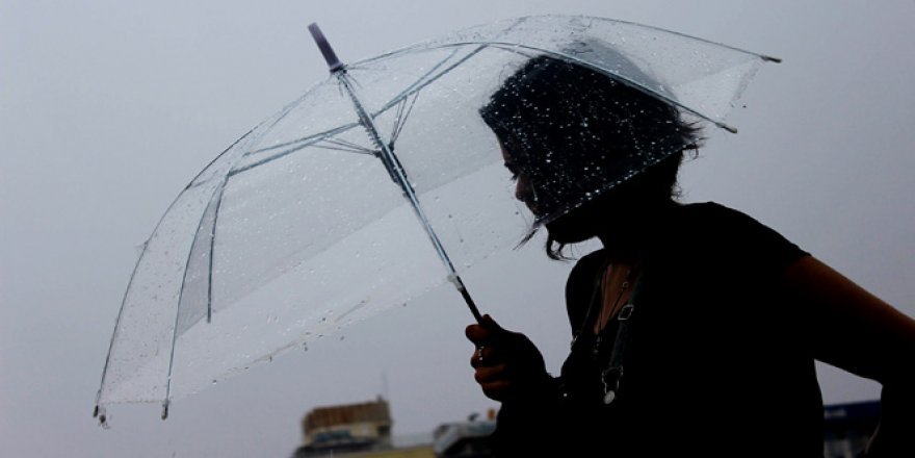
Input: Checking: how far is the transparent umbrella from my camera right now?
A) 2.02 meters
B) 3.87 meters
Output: A) 2.02 meters
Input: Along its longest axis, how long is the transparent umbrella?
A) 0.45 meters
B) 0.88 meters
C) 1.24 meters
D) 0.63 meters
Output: B) 0.88 meters
